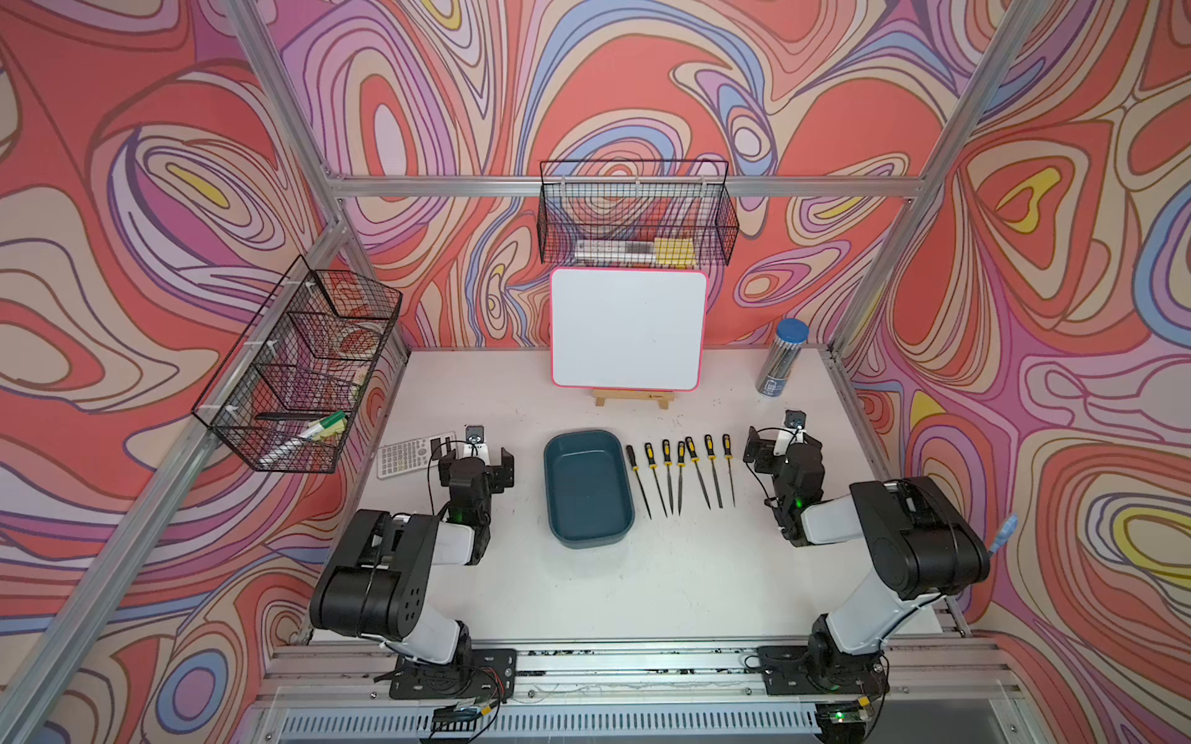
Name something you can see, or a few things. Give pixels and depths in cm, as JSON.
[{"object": "pink framed whiteboard", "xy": [611, 328], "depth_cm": 102.6}, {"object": "yellow box in basket", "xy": [670, 252], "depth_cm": 83.5}, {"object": "aluminium frame back bar", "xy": [901, 187], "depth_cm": 91.2}, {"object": "aluminium base rail", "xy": [562, 690], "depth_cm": 73.8}]
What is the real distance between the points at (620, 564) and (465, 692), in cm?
32.9
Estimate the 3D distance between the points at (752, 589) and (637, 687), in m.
0.270
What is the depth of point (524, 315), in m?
1.183
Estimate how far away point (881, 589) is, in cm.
53.6
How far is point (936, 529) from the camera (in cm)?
50.7
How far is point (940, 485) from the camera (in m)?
0.891
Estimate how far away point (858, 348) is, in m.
1.176
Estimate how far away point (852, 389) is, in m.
1.197
